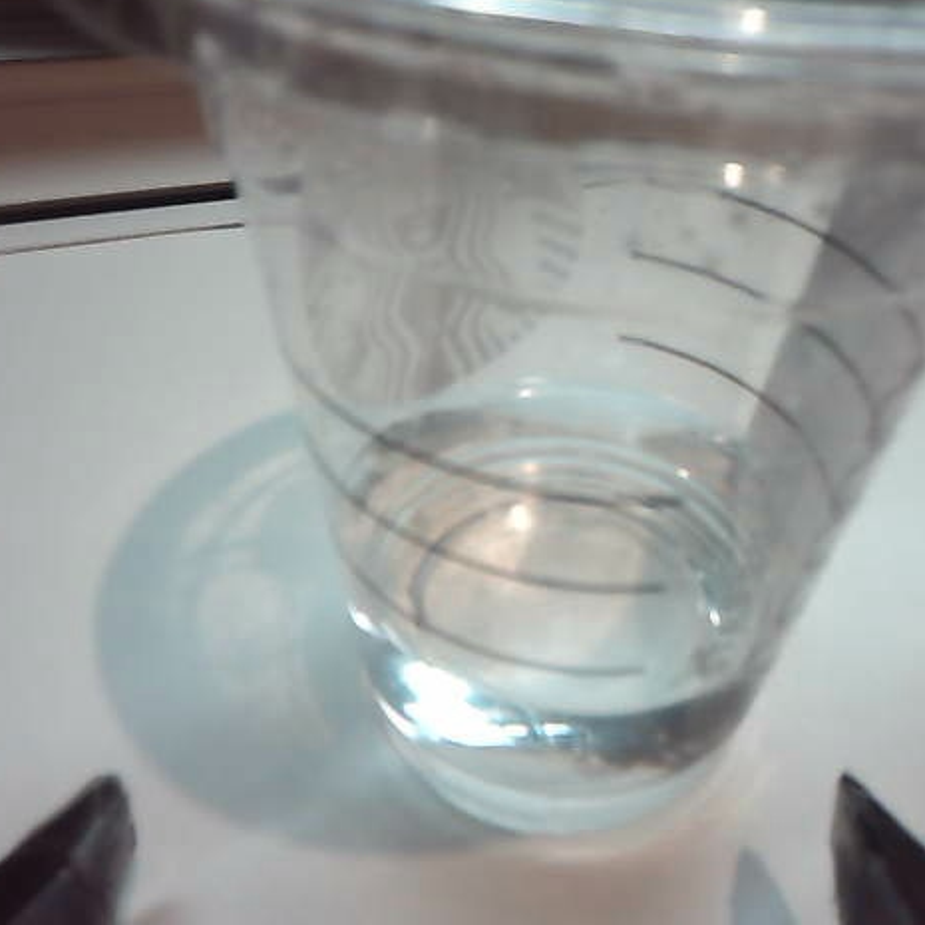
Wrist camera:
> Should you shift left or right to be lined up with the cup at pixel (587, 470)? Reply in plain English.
Pretty sure it's right.
